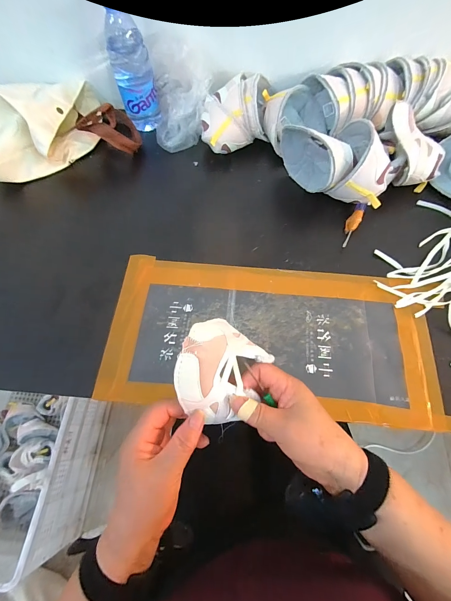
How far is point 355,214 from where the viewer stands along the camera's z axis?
0.453 metres

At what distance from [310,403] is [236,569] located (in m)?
0.171

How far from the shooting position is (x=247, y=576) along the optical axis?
0.822 feet

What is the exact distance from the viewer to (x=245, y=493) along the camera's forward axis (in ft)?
1.266

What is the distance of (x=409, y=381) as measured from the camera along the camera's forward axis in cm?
35.1

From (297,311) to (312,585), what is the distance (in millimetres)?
277

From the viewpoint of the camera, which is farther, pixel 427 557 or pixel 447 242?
pixel 447 242

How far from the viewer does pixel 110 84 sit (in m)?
0.589

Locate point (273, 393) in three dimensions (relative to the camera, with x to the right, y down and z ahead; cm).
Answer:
(5.1, 9.8, 29.0)

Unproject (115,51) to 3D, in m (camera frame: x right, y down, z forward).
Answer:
(-0.188, -0.427, 0.473)

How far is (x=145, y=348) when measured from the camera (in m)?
0.382

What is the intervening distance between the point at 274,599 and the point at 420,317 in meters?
0.355

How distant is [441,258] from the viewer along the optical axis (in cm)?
41.8

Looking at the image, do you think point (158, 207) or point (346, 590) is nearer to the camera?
point (346, 590)

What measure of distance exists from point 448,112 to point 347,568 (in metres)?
0.651

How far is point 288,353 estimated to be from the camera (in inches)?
14.60

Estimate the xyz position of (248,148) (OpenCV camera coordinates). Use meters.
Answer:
(0.045, -0.296, 0.537)

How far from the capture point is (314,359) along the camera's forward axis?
364 mm

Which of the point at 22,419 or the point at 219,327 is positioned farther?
the point at 22,419

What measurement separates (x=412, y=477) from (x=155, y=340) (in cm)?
105.8

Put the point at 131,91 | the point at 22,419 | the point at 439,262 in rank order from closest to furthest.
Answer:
the point at 439,262 < the point at 131,91 < the point at 22,419

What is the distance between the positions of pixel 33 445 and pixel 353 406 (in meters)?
1.073

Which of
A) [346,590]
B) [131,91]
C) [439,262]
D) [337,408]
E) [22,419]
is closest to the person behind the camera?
[346,590]
